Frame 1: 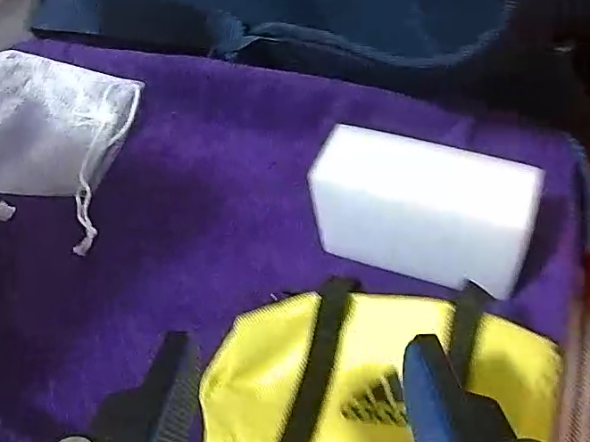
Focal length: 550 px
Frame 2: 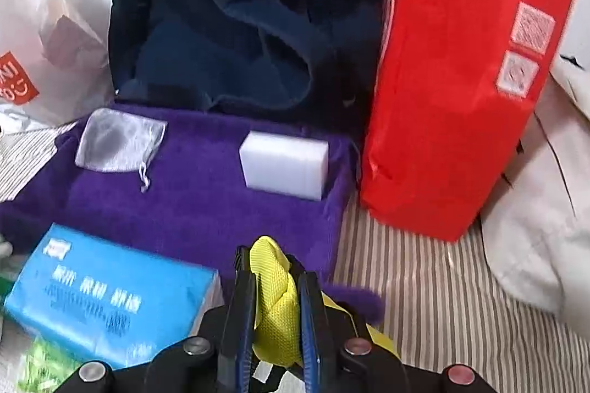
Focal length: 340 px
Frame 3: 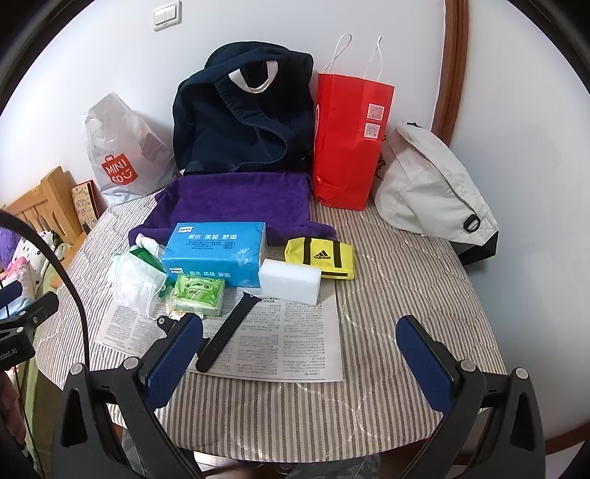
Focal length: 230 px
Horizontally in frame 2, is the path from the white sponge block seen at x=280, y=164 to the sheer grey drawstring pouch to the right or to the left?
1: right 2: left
2
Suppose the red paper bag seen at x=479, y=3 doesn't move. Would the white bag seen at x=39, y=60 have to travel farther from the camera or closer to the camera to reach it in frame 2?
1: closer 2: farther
1
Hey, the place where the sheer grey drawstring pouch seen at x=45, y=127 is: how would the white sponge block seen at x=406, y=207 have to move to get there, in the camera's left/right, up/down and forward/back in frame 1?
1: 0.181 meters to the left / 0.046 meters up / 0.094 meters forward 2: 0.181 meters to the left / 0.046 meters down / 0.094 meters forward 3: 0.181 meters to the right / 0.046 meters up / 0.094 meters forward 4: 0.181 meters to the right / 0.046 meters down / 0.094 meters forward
1
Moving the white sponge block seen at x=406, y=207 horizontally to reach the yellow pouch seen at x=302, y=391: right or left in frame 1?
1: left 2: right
1
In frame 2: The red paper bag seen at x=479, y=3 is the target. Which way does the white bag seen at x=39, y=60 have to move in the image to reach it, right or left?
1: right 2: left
1
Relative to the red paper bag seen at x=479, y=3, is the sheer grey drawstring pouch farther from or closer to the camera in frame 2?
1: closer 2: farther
2
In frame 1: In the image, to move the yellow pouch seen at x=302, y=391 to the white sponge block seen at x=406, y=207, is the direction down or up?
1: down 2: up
2
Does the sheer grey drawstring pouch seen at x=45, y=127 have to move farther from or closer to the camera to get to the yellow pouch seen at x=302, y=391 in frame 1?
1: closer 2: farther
1
